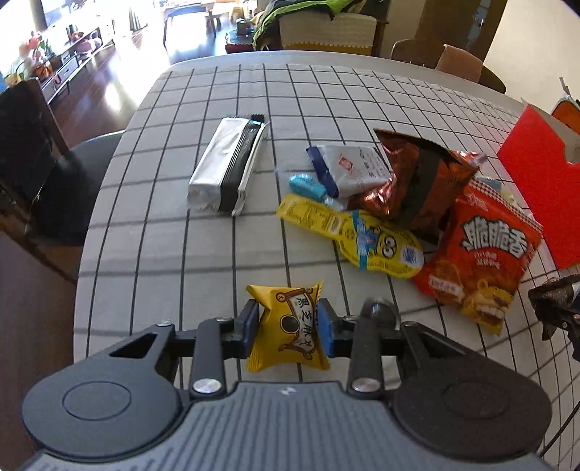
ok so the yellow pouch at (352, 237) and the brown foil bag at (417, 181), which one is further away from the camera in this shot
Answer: The yellow pouch
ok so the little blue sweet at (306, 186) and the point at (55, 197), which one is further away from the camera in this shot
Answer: The point at (55, 197)
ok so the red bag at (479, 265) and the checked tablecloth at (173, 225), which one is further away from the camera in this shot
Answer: The checked tablecloth
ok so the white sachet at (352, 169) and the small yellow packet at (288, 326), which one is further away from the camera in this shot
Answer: The white sachet
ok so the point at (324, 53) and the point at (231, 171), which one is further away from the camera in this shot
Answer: The point at (324, 53)
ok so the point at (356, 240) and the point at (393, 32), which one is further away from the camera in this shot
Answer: The point at (393, 32)
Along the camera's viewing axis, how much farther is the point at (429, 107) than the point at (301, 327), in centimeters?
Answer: 21.8 centimetres
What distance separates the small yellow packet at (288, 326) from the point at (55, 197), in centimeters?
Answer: 84.3 centimetres
